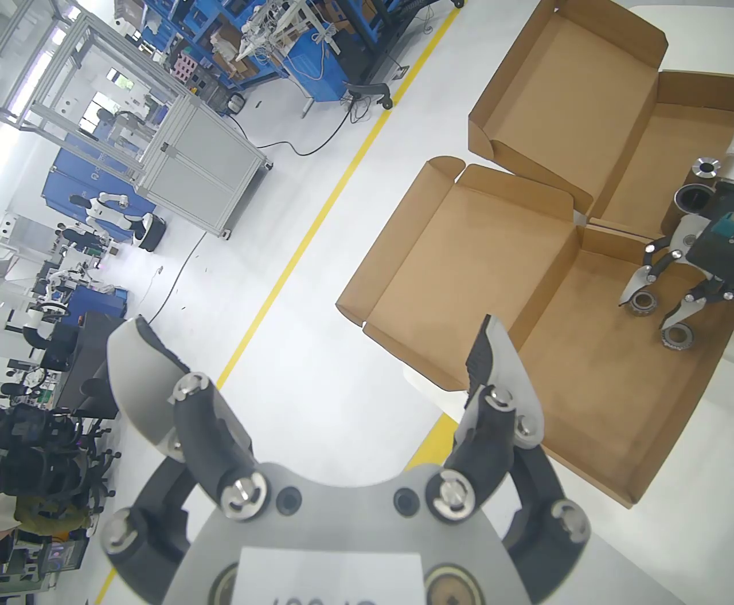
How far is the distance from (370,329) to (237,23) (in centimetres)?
345.3

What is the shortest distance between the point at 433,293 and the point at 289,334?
4.356 ft

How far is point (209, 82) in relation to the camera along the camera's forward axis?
3.429 metres

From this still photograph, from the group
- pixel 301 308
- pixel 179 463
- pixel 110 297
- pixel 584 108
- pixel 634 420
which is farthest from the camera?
pixel 110 297

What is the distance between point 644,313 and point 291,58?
2560 mm

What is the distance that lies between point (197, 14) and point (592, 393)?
4.366 meters

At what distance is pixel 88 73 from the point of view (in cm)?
180.6

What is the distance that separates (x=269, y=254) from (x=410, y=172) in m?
1.150

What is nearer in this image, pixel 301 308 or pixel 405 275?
pixel 405 275

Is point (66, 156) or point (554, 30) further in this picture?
point (66, 156)

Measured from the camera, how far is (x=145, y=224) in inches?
139.45

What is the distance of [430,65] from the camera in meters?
1.684

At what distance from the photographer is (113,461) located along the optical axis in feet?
7.916

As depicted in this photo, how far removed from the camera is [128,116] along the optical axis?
6.369 feet

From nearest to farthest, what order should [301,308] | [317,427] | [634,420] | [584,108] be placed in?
[634,420] → [584,108] → [317,427] → [301,308]

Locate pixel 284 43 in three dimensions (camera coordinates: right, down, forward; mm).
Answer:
(-419, -1828, 1790)

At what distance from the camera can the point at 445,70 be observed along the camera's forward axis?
1.595 m

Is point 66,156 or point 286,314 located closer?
point 286,314

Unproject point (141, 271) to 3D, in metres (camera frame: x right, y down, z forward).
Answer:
(-2.857, -0.514, 3.761)

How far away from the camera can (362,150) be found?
1.818 metres

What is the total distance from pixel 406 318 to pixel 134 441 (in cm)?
282.8

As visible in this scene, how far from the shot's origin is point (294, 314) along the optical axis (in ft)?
5.605

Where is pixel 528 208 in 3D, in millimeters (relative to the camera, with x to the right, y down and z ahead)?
(294, -160, 427)
